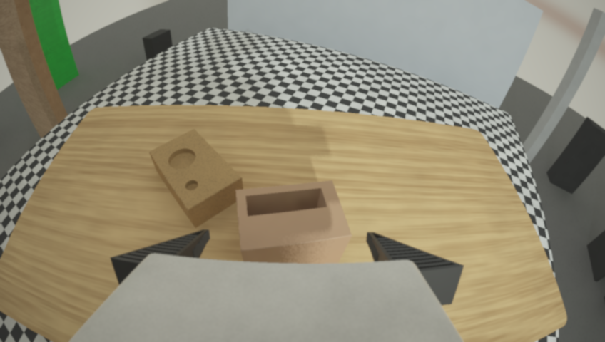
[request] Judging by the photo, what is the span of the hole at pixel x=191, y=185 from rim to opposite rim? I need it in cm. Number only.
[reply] 1.2
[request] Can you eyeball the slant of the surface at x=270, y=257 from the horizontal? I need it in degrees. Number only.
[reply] 90
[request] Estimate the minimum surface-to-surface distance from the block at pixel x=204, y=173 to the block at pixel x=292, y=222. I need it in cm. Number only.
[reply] 2.1
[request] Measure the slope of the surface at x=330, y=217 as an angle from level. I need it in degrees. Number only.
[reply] 0
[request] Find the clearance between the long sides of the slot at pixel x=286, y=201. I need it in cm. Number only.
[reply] 1.8
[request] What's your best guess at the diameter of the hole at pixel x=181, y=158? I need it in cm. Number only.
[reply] 2.8
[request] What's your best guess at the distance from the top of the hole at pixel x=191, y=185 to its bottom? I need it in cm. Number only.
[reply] 0.5
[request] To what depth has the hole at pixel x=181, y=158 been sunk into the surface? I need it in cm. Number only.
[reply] 0.6
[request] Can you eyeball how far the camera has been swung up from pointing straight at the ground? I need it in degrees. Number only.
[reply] 43
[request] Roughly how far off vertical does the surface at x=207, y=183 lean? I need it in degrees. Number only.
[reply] 90
